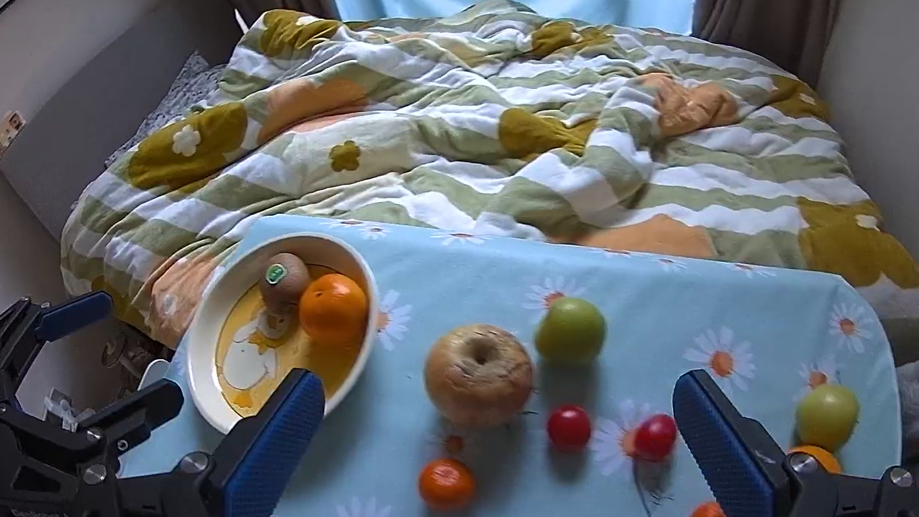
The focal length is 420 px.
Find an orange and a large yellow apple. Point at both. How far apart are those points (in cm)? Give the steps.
Orange: pixel (334, 307), depth ≈ 29.6 cm
Large yellow apple: pixel (479, 375), depth ≈ 24.4 cm
Difference across the image ≈ 11.7 cm
Depth difference = 29.6 - 24.4 = 5.2 cm
Straight-line distance = √(difference across the image² + depth difference²) = √(11.7² + 5.2²) = 12.8 cm
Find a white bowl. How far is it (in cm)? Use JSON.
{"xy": [205, 329], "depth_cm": 32.3}
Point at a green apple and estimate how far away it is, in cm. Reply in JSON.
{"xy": [570, 331], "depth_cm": 27.4}
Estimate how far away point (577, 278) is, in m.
0.352
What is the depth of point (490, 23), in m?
1.034
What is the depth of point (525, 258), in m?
0.371
